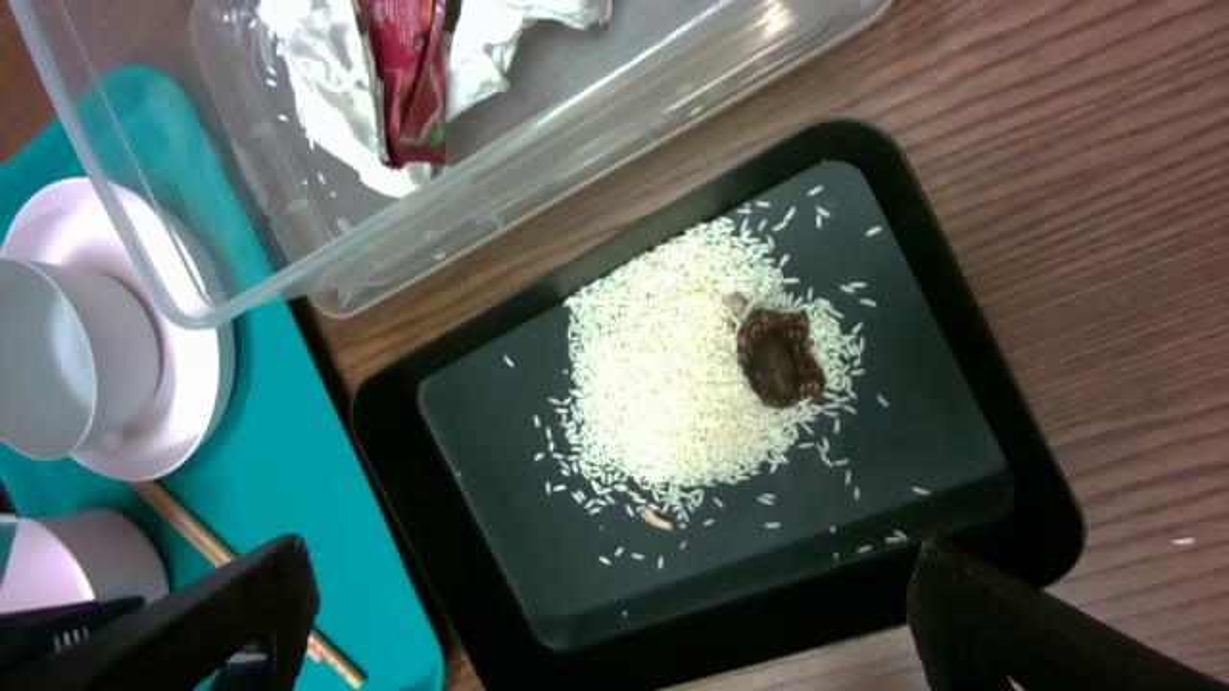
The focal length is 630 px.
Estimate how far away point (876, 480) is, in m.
0.271
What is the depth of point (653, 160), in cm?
27.7
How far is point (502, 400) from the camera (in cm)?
32.1
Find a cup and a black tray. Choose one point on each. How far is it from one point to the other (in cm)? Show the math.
Cup: pixel (96, 336), depth ≈ 34.5 cm
Black tray: pixel (569, 622), depth ≈ 33.2 cm
Offset in the image plane ≈ 30.7 cm
Depth offset = 34.5 − 33.2 = 1.3 cm
Total distance = √(offset in the image plane² + depth offset²) = √(30.7² + 1.3²) = 30.7 cm
